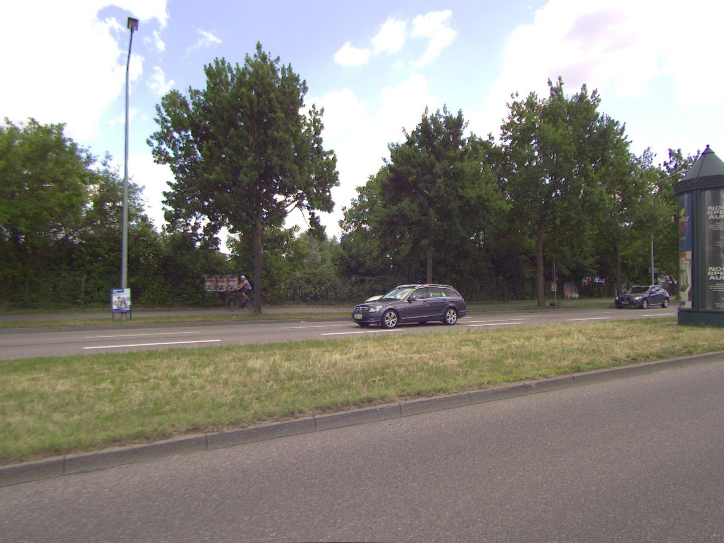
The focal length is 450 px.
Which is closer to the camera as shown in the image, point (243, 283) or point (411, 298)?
point (411, 298)

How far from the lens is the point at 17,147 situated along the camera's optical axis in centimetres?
1350

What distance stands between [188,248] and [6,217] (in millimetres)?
6542

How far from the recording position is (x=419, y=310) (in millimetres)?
15805

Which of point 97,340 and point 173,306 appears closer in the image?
point 97,340

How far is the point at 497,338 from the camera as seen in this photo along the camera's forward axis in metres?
9.18

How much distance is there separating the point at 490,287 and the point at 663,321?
2277 centimetres

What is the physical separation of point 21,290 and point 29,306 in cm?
74

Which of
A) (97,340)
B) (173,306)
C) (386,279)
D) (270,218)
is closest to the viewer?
(97,340)

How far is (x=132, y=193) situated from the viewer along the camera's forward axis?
21229 millimetres

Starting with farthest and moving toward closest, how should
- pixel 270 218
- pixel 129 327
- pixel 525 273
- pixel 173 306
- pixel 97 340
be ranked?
pixel 525 273
pixel 173 306
pixel 270 218
pixel 129 327
pixel 97 340

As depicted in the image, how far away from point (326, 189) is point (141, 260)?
9.95 meters

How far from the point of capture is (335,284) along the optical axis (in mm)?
28097

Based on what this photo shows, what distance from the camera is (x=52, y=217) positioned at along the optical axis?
19.6 m

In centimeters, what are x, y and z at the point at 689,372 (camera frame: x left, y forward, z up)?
(-507, 715, -151)

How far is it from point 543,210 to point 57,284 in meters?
27.9

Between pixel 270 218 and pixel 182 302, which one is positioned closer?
pixel 270 218

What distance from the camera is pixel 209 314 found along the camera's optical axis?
18233mm

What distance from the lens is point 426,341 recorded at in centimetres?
838

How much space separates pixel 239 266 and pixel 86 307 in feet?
25.0

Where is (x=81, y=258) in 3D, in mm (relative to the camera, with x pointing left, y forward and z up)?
(13360, 20643, 606)

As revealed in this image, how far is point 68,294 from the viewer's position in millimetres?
20137

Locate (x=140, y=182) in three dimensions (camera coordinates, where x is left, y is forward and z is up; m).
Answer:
(11.70, 23.10, 4.53)
